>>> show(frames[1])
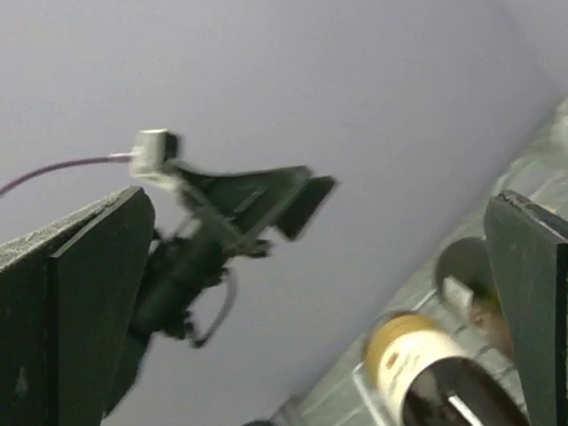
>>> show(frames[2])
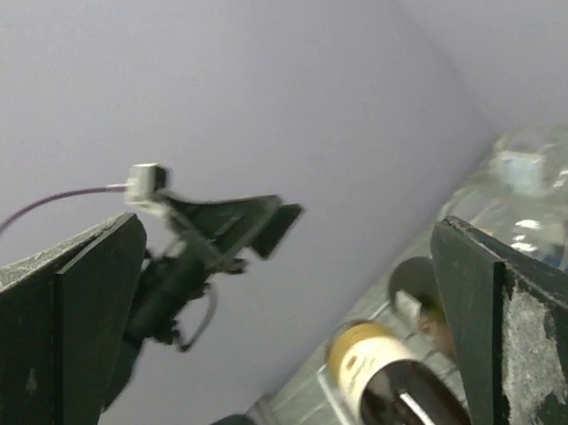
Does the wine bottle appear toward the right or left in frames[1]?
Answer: right
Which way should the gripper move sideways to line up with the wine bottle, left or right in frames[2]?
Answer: right
